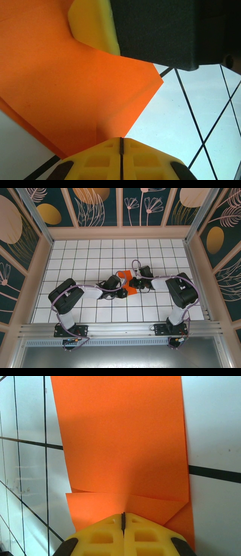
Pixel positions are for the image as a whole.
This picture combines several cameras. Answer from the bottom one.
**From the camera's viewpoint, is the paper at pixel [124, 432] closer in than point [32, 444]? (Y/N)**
Y

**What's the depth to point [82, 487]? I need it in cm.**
Approximately 12.3cm

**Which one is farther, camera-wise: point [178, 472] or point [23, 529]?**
Point [23, 529]

